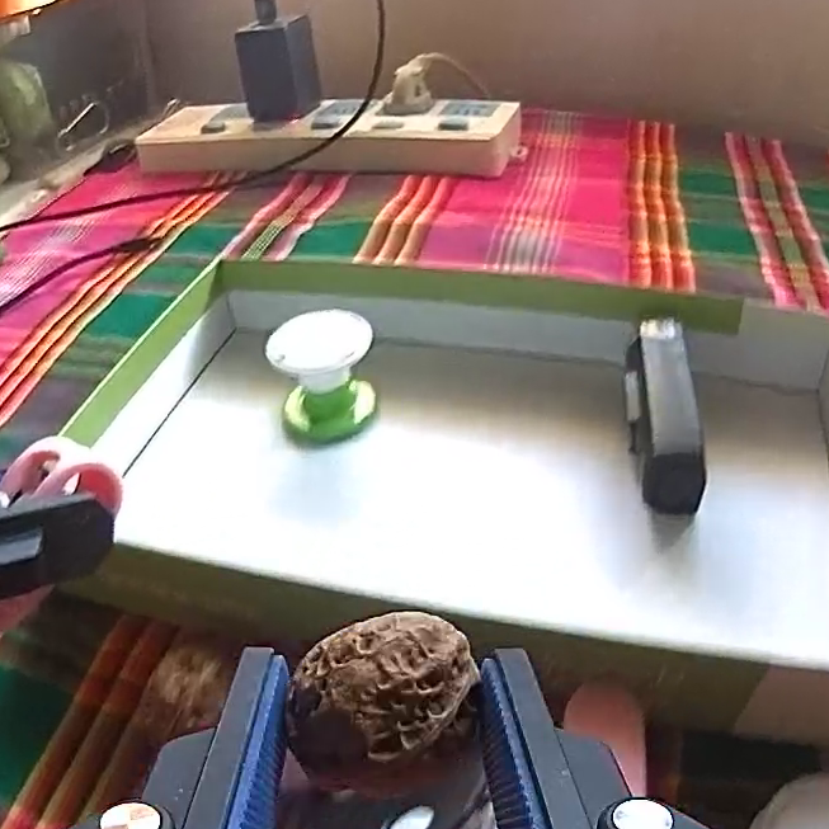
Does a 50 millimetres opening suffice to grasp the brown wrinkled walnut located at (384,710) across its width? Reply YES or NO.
YES

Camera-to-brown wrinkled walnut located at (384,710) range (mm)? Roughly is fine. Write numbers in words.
one hundred five millimetres

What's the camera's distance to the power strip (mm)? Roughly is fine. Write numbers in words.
four hundred fourteen millimetres

